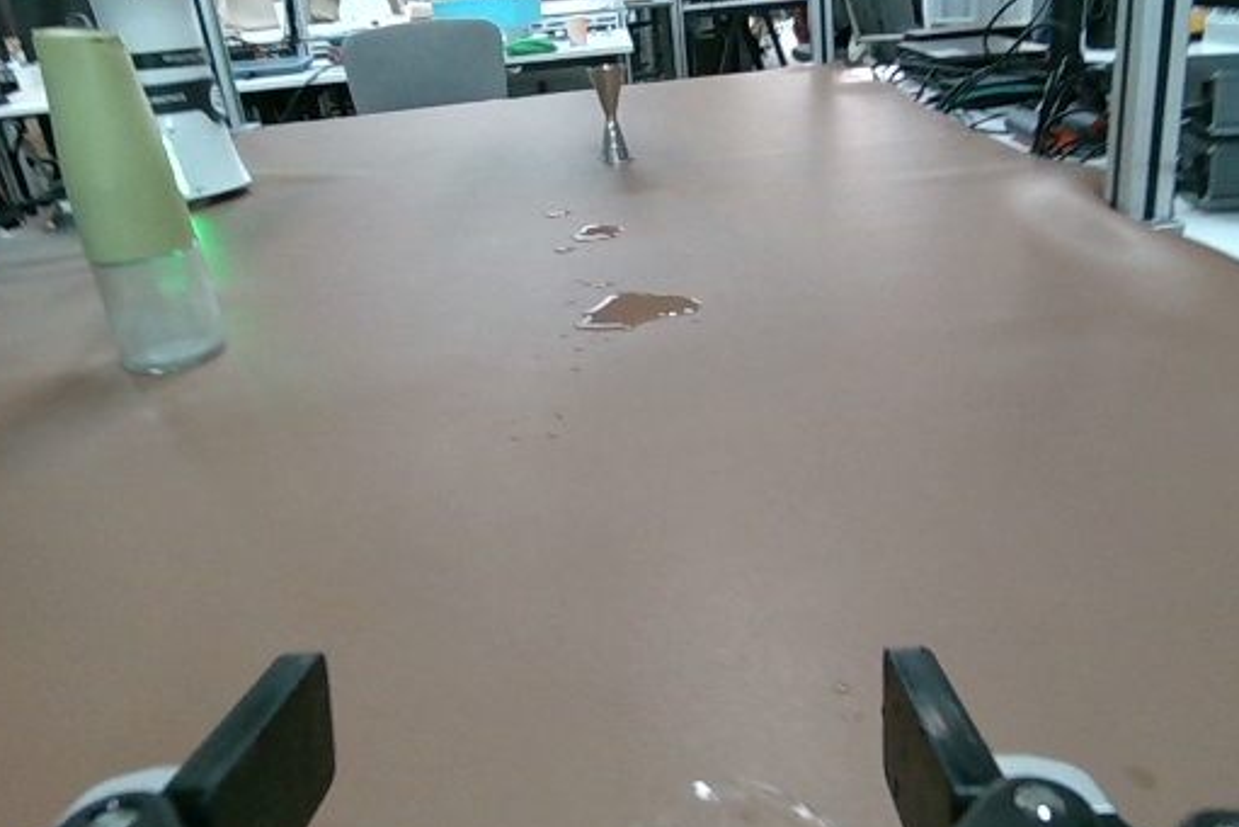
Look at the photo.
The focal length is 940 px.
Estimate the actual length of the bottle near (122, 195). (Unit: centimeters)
About 23.6 cm.
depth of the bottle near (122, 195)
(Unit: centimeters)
About 62.2 cm.
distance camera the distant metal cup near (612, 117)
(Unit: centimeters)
About 123.5 cm.
